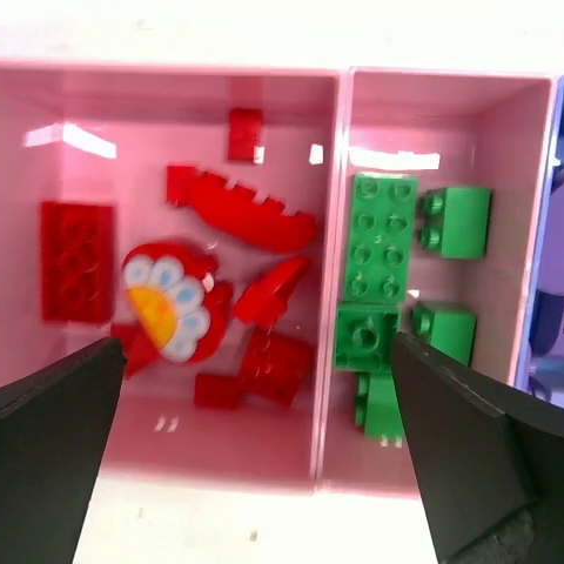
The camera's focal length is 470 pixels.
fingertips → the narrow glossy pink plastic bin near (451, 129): 15.5 centimetres
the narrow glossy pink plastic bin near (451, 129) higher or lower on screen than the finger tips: higher
